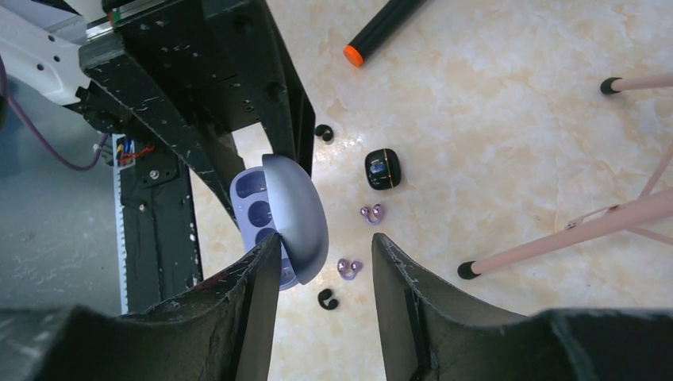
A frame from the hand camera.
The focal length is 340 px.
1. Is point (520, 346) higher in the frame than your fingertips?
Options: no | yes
no
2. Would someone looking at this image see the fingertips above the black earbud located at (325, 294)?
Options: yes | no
yes
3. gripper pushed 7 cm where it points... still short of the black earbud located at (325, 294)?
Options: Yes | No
Yes
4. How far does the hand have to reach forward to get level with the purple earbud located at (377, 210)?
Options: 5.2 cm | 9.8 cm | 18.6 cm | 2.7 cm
18.6 cm
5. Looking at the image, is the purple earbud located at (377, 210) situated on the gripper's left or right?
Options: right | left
right
